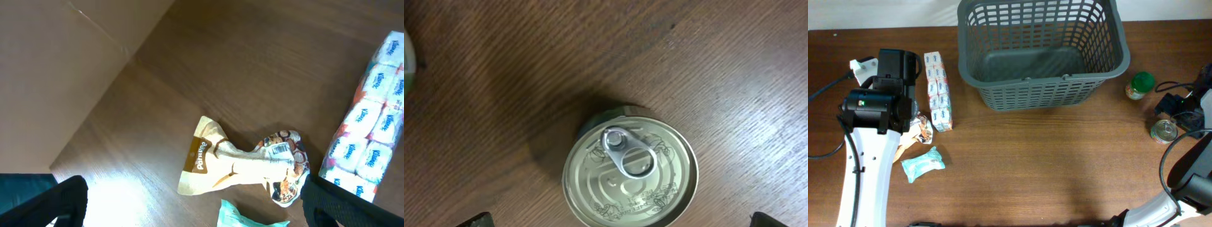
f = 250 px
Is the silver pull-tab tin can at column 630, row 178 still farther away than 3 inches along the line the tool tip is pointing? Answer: no
